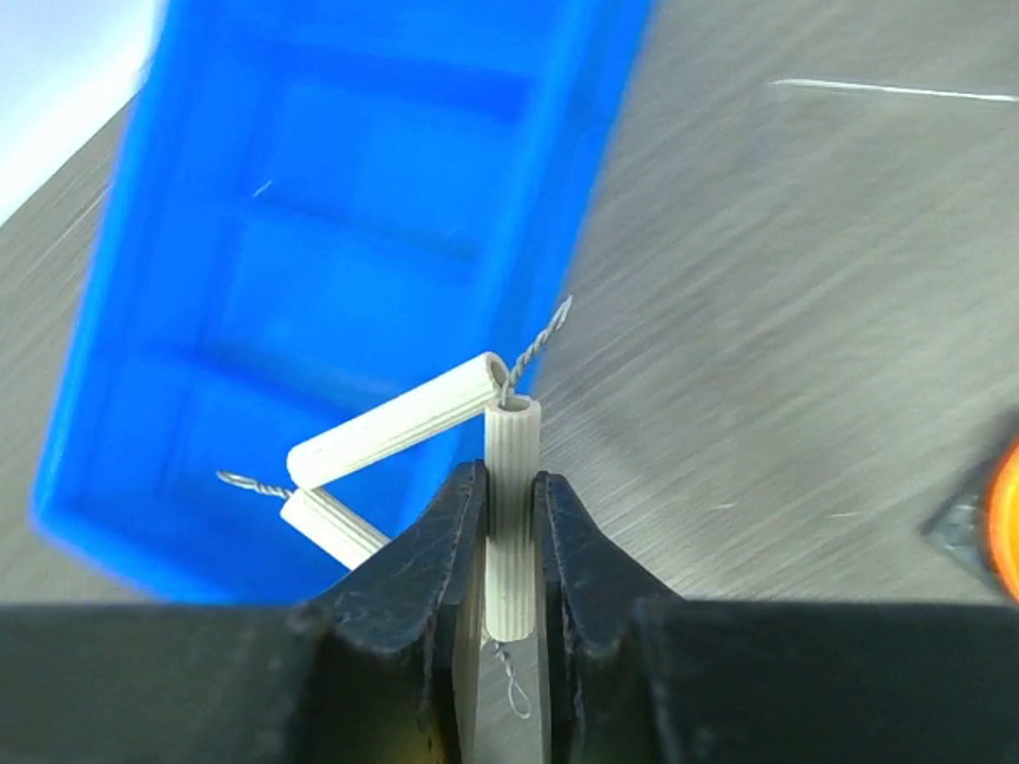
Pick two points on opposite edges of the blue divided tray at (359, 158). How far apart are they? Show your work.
Physical span ~ 20.2 cm
Edges: (111, 204), (529, 338)
Span in pixels = sqrt((529 - 111)**2 + (338 - 204)**2) = 439 px
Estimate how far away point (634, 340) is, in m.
0.334
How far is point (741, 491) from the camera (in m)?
0.316
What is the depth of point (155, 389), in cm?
37.7
